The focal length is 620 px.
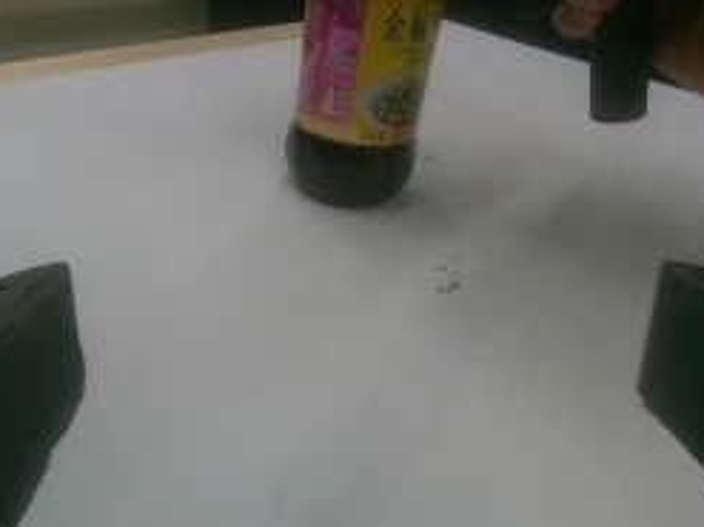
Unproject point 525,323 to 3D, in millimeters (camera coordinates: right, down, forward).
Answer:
(69, 24, 254)

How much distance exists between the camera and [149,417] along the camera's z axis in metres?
0.18

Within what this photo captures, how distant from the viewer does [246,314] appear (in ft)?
0.76

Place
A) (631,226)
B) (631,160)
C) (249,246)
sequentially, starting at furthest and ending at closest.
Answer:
(631,160)
(631,226)
(249,246)

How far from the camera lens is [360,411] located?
20.1 centimetres

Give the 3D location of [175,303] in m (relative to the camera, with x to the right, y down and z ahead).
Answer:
(-0.068, 0.015, 0.231)

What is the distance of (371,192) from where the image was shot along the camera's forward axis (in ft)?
0.99

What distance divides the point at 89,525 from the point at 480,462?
4.43 inches

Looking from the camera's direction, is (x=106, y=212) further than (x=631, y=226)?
No

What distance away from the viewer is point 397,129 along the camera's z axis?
0.29 m

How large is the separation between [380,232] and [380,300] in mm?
53

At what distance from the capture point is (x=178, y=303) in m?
0.23

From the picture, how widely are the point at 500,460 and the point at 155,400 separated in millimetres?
108

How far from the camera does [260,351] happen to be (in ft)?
0.71

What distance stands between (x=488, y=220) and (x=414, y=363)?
12.1cm

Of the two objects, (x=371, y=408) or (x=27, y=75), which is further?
(x=27, y=75)

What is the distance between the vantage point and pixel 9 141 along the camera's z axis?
0.32 m

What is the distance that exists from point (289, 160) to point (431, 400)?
0.15 meters

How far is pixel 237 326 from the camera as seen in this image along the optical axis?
0.743ft

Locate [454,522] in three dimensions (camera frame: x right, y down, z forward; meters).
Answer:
(0.028, 0.071, 0.174)

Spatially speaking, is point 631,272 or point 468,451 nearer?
point 468,451

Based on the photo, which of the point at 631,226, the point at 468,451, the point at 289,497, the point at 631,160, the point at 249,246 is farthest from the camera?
the point at 631,160

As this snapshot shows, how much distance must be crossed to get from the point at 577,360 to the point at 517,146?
20.6 centimetres
